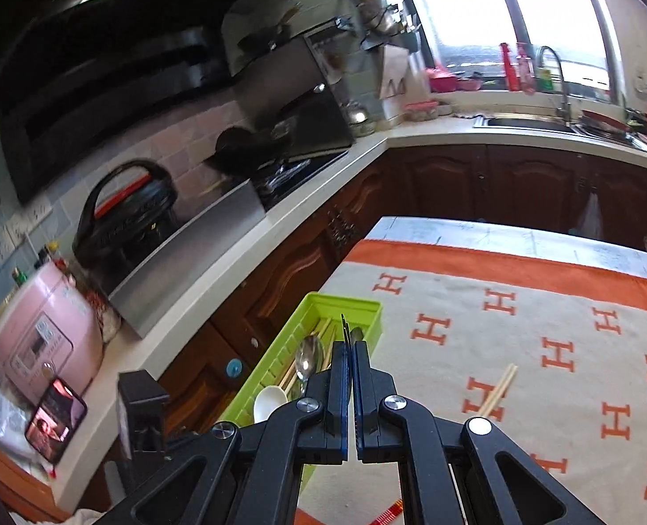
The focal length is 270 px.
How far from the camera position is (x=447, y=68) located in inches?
41.99

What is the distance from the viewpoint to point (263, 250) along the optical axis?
49.9cm

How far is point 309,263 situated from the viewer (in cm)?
64.9

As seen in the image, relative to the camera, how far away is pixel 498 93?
36.61 inches

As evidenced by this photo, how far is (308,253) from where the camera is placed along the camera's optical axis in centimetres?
64.5

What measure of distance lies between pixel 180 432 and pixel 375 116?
122.6cm

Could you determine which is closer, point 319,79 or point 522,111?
point 319,79

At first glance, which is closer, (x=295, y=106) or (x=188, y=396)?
(x=188, y=396)

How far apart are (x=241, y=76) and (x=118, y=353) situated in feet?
3.46

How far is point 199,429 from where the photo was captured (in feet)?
1.33

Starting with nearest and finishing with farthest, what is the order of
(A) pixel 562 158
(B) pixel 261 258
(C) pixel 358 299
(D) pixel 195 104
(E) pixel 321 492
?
1. (E) pixel 321 492
2. (C) pixel 358 299
3. (B) pixel 261 258
4. (A) pixel 562 158
5. (D) pixel 195 104

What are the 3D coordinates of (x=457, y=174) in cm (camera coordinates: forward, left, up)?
(82.6, -45.8, 31.7)

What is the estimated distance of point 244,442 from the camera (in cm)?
6.6

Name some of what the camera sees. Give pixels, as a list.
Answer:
- fork [344, 323]

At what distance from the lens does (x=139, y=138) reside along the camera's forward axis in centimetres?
71.1

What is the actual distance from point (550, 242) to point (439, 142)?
564 millimetres

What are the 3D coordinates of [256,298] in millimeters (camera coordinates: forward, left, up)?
(521, 133, -69)

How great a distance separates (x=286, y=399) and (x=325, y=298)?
15.2 centimetres
